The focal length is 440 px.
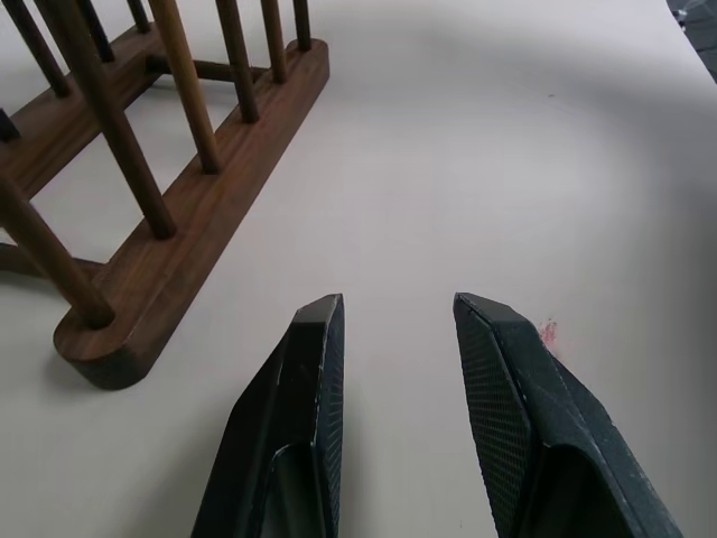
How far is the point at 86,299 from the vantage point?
0.12m

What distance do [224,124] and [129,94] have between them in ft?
0.27

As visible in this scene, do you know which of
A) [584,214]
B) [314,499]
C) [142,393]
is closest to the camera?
[314,499]

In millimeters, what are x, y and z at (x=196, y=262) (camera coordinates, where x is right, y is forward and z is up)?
(-57, 156, 3)

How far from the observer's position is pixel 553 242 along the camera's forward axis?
0.17m

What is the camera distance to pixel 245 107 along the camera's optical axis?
0.638 feet

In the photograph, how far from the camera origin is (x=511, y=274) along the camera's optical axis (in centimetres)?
16.1

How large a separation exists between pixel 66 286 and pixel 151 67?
0.18 meters

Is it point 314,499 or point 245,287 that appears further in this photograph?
point 245,287

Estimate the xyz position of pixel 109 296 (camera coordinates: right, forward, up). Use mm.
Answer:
(-78, 138, -8)

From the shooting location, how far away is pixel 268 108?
20.8 centimetres

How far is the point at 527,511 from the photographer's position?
0.207ft

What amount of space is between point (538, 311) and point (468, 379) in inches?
2.95

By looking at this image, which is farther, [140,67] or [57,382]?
[140,67]

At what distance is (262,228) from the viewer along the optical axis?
6.97 inches

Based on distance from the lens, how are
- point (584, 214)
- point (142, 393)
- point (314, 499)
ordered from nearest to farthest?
1. point (314, 499)
2. point (142, 393)
3. point (584, 214)

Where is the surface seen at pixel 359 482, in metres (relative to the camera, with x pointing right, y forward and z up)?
(0.000, 0.110, -0.053)

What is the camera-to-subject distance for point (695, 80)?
0.26m

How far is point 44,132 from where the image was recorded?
200mm

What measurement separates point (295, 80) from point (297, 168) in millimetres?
57

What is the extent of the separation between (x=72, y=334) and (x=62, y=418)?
0.02m

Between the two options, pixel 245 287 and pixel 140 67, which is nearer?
pixel 245 287
